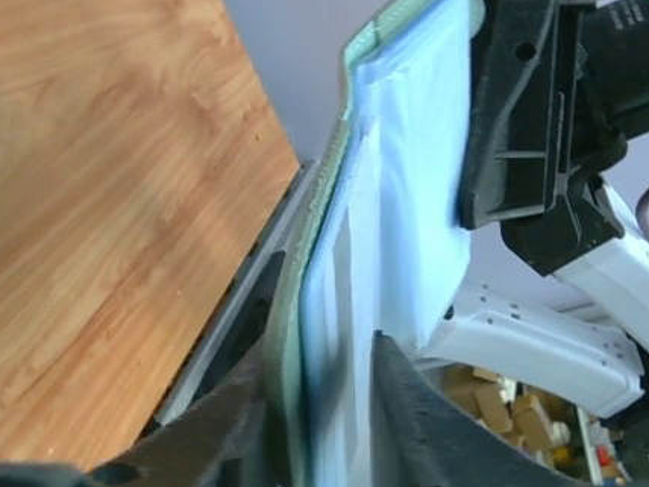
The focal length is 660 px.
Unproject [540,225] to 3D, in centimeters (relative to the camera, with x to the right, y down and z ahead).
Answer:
(12.4, -1.0, 37.5)

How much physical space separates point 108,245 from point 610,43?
0.297m

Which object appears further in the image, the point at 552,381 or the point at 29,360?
the point at 552,381

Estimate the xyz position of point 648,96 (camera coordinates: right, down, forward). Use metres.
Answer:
(0.165, -0.075, 0.334)

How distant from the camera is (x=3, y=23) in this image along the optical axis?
0.368m

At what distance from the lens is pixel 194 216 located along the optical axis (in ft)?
1.623

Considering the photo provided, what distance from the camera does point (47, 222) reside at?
0.353 meters

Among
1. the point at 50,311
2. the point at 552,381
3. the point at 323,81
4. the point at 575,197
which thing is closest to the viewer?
the point at 50,311

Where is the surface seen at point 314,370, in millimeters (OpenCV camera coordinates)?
(-2, 25, 127)

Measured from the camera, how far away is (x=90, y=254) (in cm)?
37.7

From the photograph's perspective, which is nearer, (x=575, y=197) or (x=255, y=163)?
(x=575, y=197)

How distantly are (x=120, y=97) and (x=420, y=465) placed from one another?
0.420 metres

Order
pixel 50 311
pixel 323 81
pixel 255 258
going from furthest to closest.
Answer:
pixel 323 81
pixel 255 258
pixel 50 311

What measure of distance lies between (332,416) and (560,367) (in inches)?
15.89

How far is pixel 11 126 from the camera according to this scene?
0.350m

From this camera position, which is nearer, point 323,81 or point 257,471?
point 257,471

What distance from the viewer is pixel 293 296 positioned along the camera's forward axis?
0.396 ft

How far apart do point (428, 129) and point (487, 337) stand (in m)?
0.333

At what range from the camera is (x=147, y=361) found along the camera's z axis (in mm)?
395

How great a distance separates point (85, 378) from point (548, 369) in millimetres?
333

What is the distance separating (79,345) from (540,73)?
263 mm

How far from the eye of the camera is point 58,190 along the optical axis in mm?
368

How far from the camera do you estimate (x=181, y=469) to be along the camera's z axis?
75 mm
